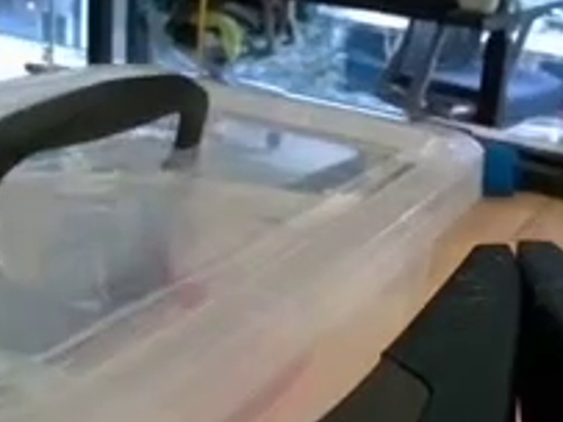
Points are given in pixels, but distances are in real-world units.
What's the spatial distance between pixel (425, 198) and pixel (153, 412)? Use a full sentence. Pixel (153, 412) lies at a distance from pixel (425, 198) of about 5.5 inches.
What's the spatial distance between pixel (320, 162) and pixel (470, 328)? Use a full sentence. Pixel (470, 328) lies at a distance from pixel (320, 162) of about 10.3 inches.
What's the spatial distance between pixel (359, 223) and pixel (40, 367)? Use a full sentence. Pixel (40, 367) lies at a distance from pixel (359, 223) of about 4.3 inches.
Pixel (320, 162) vs pixel (40, 367): is the first one nearer the camera? Return a boolean. false
Which one is more distant from the lens: pixel (470, 328) or pixel (359, 223)? Use a full sentence. Ranking pixel (470, 328) and pixel (359, 223) by depth, the farther comes out as pixel (359, 223).
Estimate the camera's range to pixel (425, 198). Tell me briefly. Looking through the camera, pixel (425, 198) is about 11.6 inches away.
Check whether the distance from the camera to pixel (153, 412) is below 10 inches. Return a boolean. true
Depth to pixel (250, 148), please. Tell me briefly. The scene depth at pixel (250, 148) is 13.5 inches.
